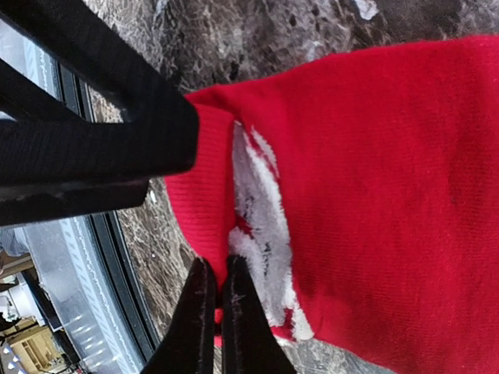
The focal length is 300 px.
fingertip-to-red sock at pixel [348, 172] lateral offset	right: 1 inch
